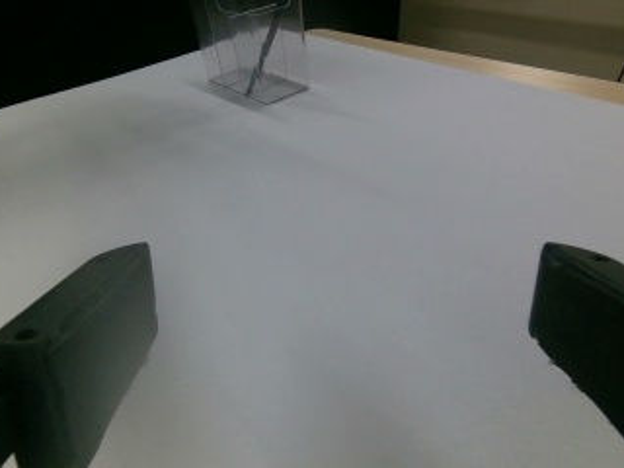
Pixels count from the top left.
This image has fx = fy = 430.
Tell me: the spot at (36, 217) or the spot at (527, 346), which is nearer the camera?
The closer one is the spot at (527, 346).

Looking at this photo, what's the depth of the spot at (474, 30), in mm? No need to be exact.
That's 1471 mm.

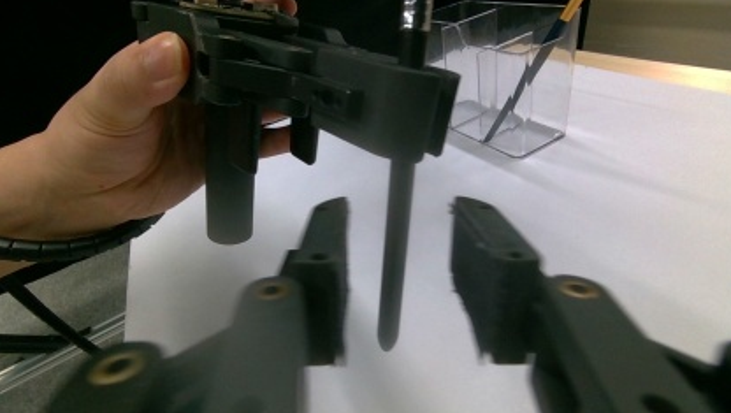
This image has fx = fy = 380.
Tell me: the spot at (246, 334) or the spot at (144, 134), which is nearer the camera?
The closer one is the spot at (246, 334).

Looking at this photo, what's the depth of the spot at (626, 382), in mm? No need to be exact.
That's 48 mm.

